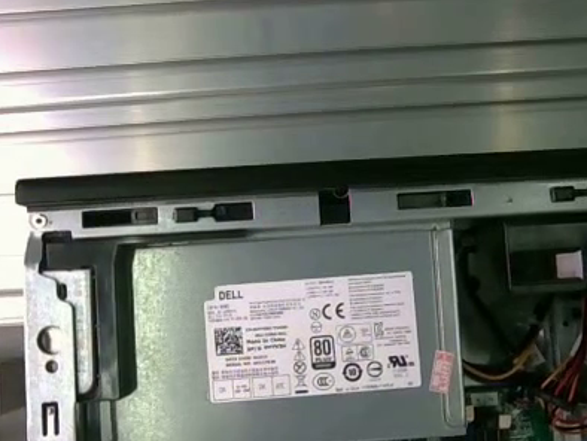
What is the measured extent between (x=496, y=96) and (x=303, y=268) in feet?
0.789

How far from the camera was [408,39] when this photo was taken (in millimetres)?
397

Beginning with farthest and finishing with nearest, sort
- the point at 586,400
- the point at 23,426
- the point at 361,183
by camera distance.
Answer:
the point at 23,426
the point at 586,400
the point at 361,183

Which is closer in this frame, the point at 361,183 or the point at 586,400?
the point at 361,183

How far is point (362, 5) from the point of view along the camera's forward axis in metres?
0.399

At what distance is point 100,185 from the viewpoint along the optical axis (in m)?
0.210

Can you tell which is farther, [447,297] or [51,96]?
[51,96]

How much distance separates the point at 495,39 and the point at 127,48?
243mm

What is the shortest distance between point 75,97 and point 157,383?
0.245 m

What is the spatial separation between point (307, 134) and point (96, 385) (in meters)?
0.232

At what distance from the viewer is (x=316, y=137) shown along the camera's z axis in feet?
1.273

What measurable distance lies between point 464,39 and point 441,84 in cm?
3.4

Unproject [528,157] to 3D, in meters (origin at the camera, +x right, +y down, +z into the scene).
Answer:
(0.085, -0.023, 0.213)

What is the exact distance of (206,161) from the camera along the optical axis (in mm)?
385

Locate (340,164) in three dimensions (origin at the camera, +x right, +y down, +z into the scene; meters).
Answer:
(0.017, -0.020, 0.211)

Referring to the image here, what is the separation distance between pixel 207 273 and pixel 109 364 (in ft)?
0.154

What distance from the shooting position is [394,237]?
218 mm

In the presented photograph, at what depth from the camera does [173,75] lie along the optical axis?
1.287 ft

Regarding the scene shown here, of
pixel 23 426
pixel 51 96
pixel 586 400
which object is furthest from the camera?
pixel 51 96

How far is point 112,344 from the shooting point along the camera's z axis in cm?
20.4

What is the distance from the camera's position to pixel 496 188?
21.2 centimetres

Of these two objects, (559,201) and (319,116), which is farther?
(319,116)

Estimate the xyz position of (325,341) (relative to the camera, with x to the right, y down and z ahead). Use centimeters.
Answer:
(1.2, 4.5, 21.4)
